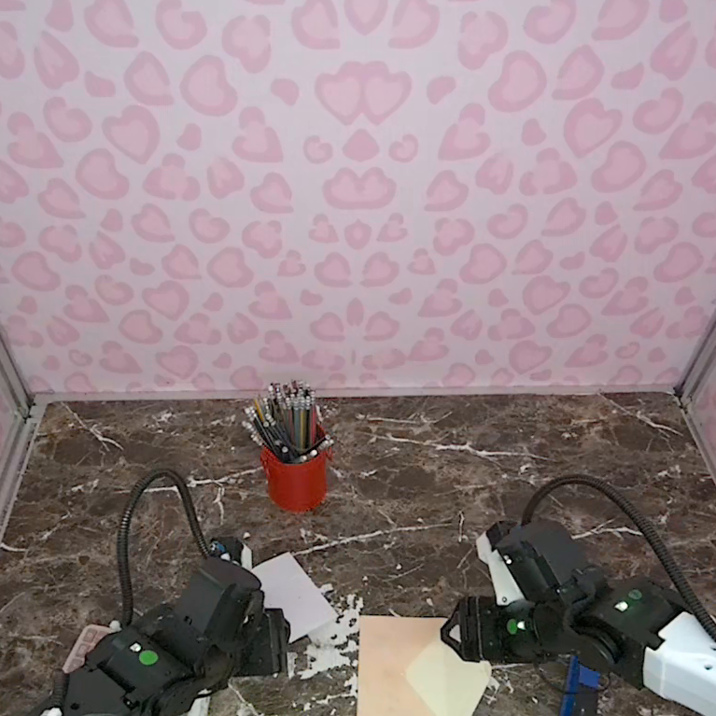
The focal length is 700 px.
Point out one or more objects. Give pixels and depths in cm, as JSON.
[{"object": "blue stapler", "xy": [563, 714], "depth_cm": 87.1}, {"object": "coloured pencils bunch", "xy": [287, 417], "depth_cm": 99.2}, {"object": "red pencil cup", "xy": [300, 487], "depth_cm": 105.2}]
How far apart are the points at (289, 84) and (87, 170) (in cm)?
30.0
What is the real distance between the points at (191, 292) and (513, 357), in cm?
56.3
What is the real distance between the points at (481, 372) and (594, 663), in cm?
73.3
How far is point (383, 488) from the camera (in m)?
1.107
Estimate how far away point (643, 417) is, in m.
1.200
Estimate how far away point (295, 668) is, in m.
0.919
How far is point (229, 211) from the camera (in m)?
1.009
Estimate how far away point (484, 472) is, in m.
1.125
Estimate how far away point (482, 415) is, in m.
1.204
